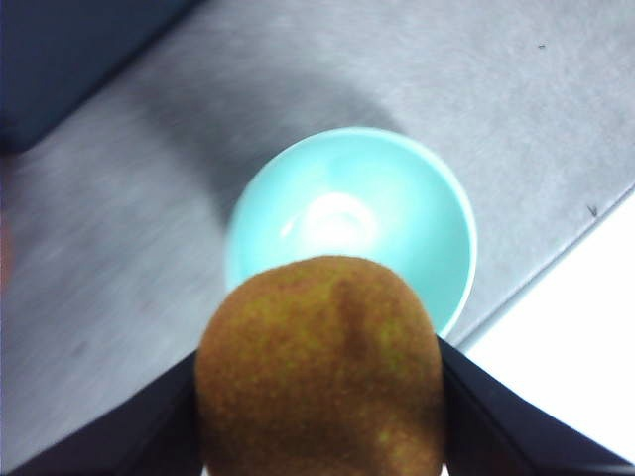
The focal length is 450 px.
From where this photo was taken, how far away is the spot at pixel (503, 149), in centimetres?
Depth: 28.3 centimetres.
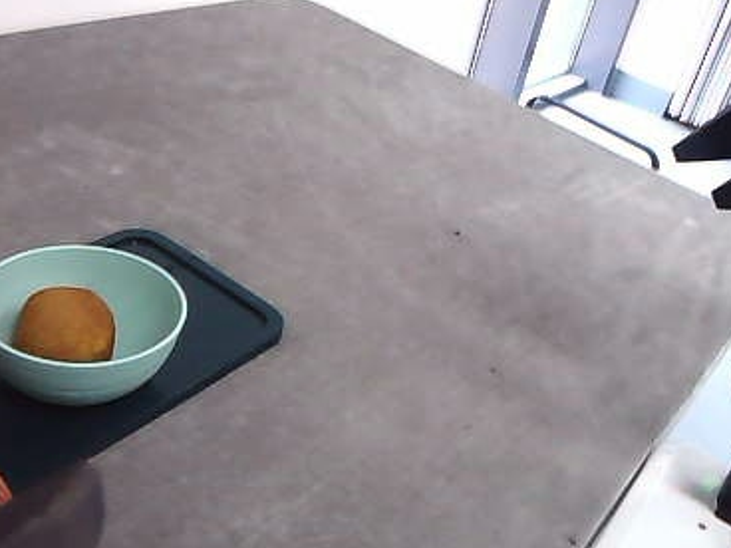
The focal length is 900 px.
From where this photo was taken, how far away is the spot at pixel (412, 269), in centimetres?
Depth: 78.6 centimetres.
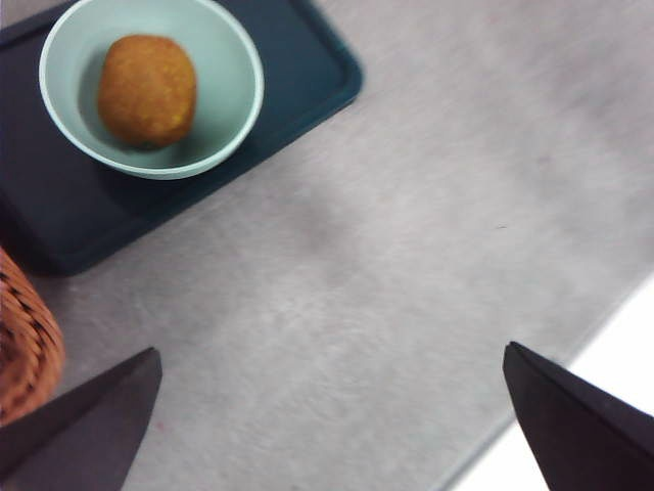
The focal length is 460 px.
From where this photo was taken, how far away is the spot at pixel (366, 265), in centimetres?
Depth: 33.6 centimetres.
